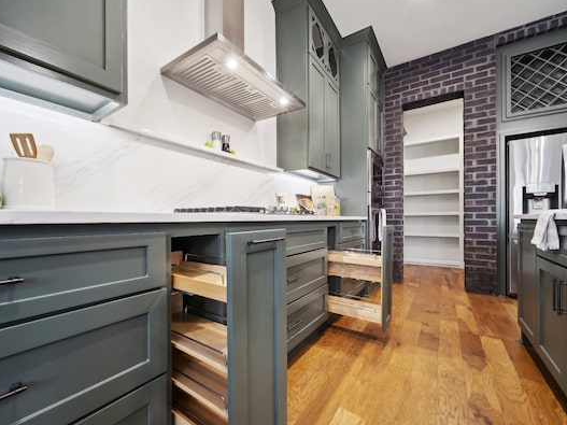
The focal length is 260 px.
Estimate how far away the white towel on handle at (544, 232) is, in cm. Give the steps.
Opposite edges: (544, 210), (544, 251)
Physical span ≈ 19.1 cm
Span in the image = 251 − 210 = 41 px
Depth = focal length × physical span / span in the image = 260 × 19.1 / 41 = 121.1 cm
